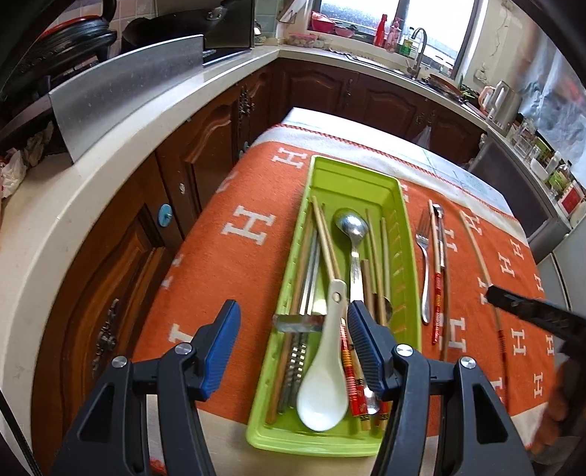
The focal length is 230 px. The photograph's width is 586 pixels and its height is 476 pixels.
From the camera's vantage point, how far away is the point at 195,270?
0.210 meters

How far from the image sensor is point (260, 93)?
724mm

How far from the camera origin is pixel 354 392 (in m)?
0.146

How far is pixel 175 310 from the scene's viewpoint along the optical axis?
18.2 centimetres

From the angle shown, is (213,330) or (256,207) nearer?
(213,330)

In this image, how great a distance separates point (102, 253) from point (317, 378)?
0.851 feet

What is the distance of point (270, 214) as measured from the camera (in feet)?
0.873

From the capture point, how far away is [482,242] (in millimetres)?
308

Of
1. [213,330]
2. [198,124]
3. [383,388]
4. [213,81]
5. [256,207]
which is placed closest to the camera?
[383,388]

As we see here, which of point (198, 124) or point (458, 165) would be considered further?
point (458, 165)

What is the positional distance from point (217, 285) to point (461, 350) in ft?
0.921

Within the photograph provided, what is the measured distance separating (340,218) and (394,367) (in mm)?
205

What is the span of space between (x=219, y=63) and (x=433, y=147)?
3.434 ft

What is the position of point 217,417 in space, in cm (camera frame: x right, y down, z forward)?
(-5.9, 14.1, 13.3)

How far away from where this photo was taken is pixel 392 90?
2.609ft

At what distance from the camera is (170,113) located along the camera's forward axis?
23.8cm

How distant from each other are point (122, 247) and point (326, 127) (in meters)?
0.438

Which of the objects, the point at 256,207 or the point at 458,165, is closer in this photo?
the point at 256,207

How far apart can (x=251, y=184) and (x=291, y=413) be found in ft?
0.862

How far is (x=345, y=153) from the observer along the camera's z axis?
1.246 ft

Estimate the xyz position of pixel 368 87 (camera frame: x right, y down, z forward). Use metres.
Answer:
(0.330, -0.663, 0.812)

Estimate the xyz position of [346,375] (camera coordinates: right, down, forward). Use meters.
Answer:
(0.043, 0.109, 0.157)

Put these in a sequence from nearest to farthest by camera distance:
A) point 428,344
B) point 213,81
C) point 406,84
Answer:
point 428,344, point 213,81, point 406,84
